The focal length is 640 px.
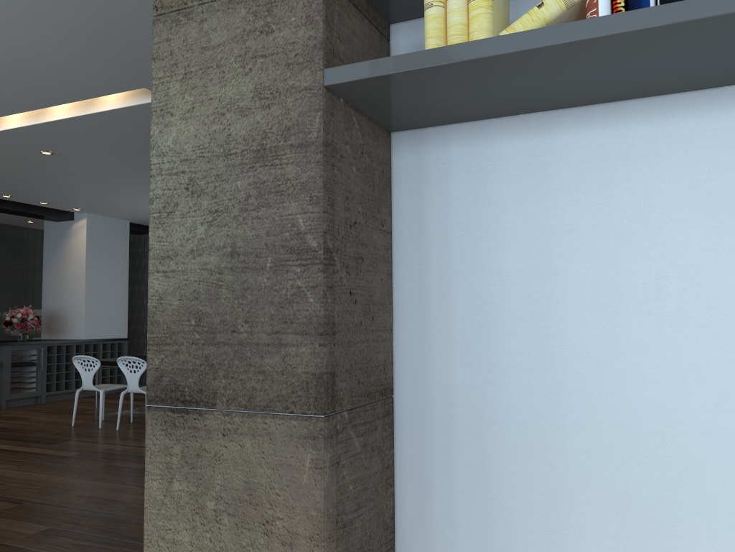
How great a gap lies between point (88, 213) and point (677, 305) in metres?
10.5

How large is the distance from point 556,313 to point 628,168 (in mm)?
390

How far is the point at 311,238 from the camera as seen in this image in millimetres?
1429

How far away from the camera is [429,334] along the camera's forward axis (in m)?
1.72

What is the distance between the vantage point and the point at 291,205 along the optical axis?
1.46 meters

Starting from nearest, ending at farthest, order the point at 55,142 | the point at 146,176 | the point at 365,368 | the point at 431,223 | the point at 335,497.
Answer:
the point at 335,497 < the point at 365,368 < the point at 431,223 < the point at 55,142 < the point at 146,176

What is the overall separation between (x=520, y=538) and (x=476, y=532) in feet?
0.37

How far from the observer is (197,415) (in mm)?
1528

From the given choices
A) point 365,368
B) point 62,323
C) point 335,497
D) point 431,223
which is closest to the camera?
point 335,497

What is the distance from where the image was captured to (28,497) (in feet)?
14.5

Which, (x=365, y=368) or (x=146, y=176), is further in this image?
(x=146, y=176)

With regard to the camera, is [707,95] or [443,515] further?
[443,515]

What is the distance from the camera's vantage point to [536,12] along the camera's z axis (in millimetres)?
1327

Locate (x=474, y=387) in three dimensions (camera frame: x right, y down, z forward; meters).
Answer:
(0.28, 0.29, 1.67)

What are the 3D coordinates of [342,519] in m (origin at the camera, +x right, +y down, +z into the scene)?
(-0.06, 0.55, 1.45)

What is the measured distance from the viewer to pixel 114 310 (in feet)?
35.6

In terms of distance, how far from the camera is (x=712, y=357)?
1.45 metres

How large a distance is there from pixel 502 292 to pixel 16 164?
23.4ft

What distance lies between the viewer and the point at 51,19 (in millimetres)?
3766

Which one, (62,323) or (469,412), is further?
(62,323)

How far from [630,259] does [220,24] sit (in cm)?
115

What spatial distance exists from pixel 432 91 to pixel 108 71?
3802mm

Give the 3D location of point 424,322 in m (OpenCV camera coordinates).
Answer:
(0.16, 0.13, 1.73)
